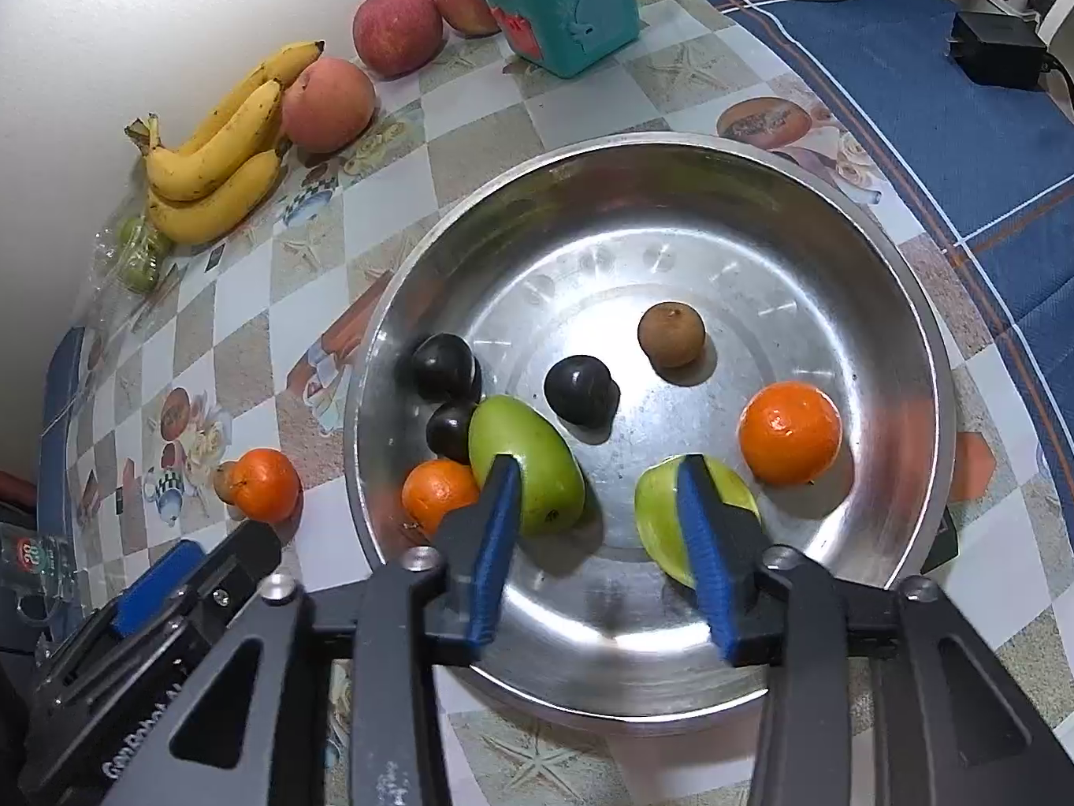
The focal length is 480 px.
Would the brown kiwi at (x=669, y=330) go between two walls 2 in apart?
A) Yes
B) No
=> A) Yes
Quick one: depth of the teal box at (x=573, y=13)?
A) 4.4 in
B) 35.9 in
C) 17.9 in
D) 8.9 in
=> D) 8.9 in
